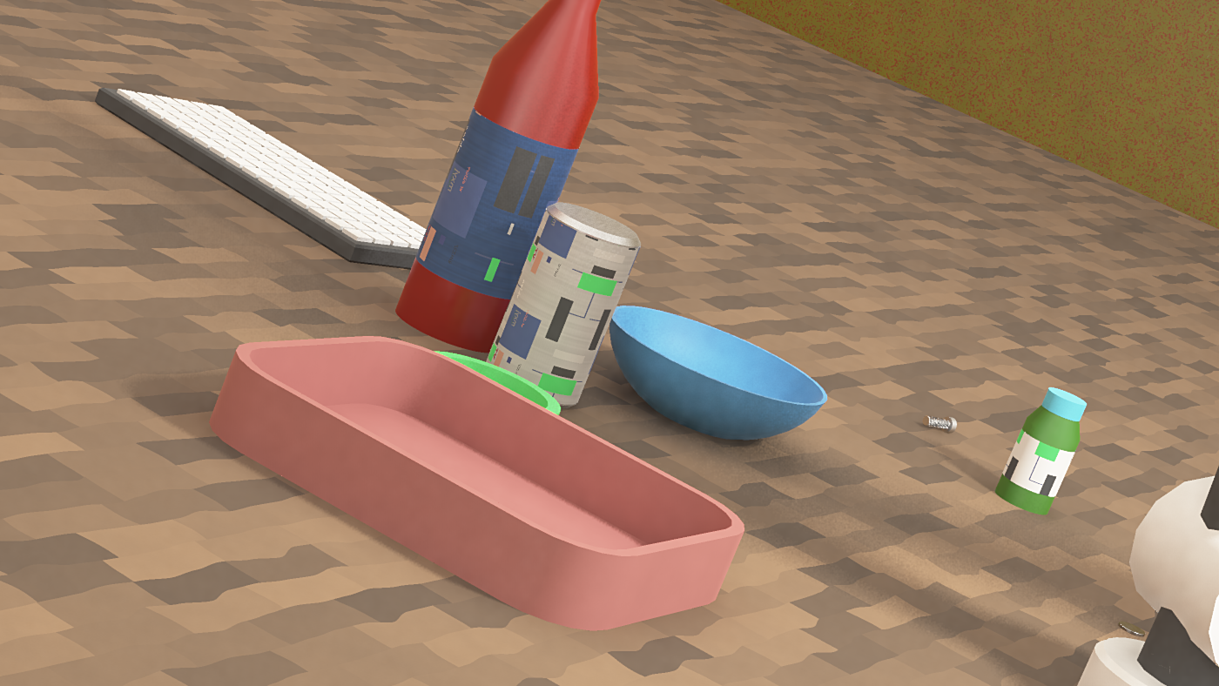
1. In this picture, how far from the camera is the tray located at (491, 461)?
1.84 m
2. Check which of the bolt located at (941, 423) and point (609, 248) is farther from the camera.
the bolt located at (941, 423)
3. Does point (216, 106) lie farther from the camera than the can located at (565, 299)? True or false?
true
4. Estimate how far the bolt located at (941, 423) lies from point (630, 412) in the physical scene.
0.40 m
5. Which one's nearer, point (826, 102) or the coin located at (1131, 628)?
the coin located at (1131, 628)
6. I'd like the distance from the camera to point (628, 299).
2.43 m
